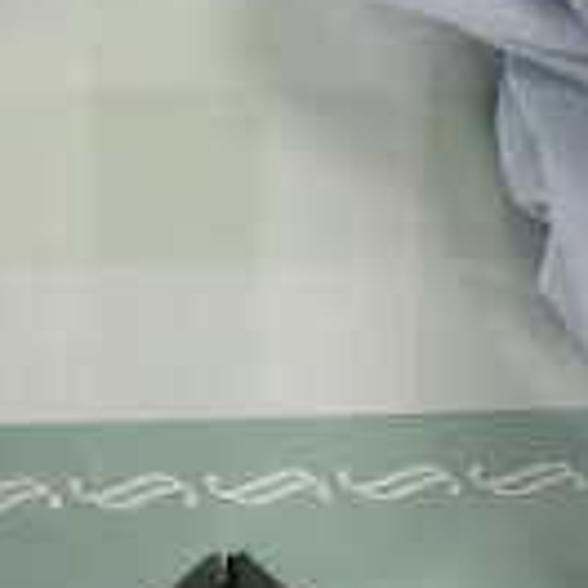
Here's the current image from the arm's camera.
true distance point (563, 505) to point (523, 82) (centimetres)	12.0
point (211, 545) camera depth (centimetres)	28.3
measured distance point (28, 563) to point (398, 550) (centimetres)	10.5
